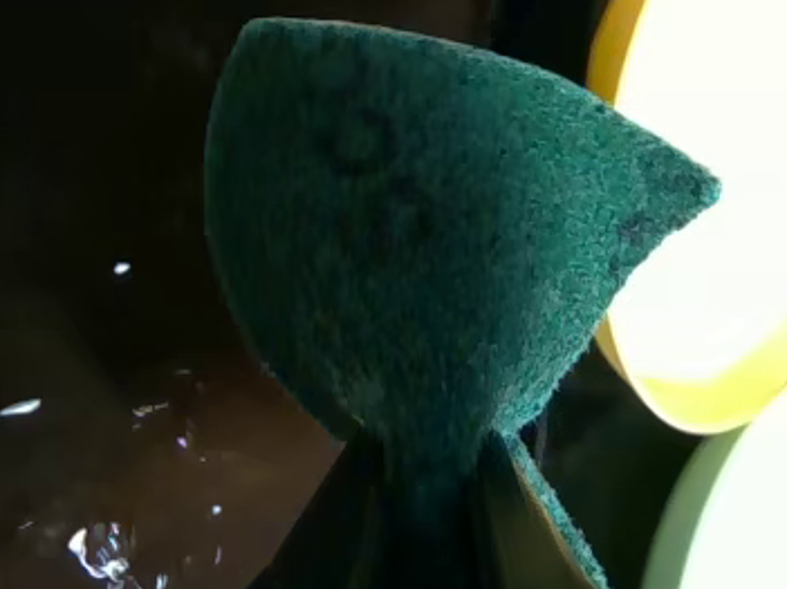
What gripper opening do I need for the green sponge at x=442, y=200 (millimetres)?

57 millimetres

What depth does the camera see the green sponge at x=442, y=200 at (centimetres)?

8.7 centimetres

